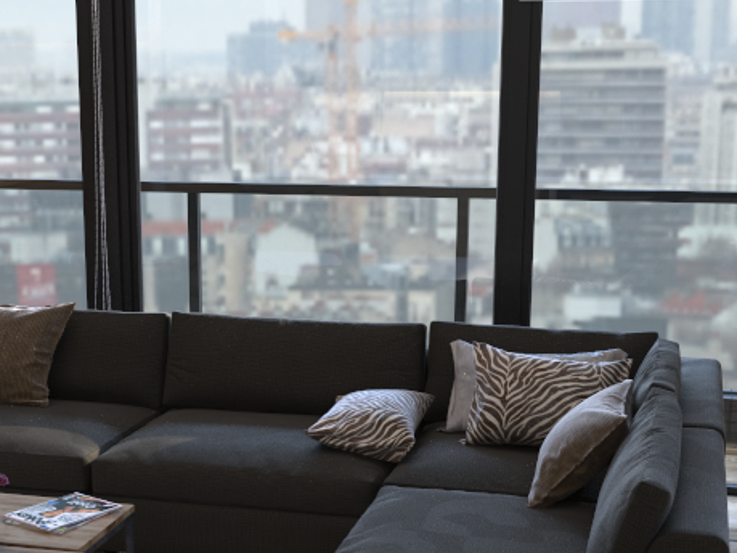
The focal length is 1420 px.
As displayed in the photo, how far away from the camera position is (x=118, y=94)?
18.6ft

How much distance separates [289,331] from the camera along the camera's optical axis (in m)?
5.13

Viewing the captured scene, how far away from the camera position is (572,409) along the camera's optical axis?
452cm

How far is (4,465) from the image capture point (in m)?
4.60

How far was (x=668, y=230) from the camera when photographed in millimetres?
5337

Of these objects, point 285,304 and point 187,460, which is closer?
point 187,460

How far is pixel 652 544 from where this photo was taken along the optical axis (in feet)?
10.5

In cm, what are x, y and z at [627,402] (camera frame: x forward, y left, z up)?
(424, -76, -37)

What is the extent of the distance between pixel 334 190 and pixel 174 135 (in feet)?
2.26

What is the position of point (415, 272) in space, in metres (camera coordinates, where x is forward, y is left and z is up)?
(5.56, -0.18, 0.01)

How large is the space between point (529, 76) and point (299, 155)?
36.2 inches

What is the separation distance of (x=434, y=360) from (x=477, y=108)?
102 cm

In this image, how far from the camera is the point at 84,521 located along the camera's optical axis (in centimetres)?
386

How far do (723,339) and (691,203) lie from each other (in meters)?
0.52

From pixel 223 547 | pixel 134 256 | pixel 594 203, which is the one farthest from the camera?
pixel 134 256

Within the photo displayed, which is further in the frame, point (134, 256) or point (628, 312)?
point (134, 256)

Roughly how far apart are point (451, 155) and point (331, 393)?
1.06 meters

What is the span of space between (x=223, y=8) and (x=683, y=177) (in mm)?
1839

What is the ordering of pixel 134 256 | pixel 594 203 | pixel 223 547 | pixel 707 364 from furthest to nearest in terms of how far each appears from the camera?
pixel 134 256
pixel 594 203
pixel 707 364
pixel 223 547

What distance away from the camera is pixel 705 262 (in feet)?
17.5

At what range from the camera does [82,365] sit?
5.26m

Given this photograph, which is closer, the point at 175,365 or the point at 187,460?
the point at 187,460

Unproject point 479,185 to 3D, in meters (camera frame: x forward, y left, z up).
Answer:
(5.46, -0.41, 0.34)
